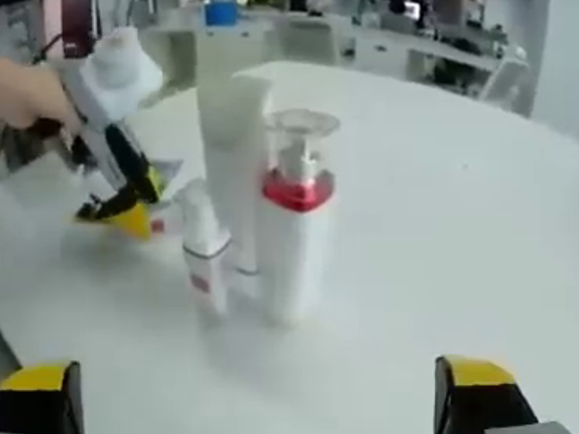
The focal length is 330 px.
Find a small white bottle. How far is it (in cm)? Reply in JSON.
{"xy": [205, 238], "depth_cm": 21.3}
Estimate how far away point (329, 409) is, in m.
0.205
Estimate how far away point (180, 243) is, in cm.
35.5
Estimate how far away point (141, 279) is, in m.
0.311
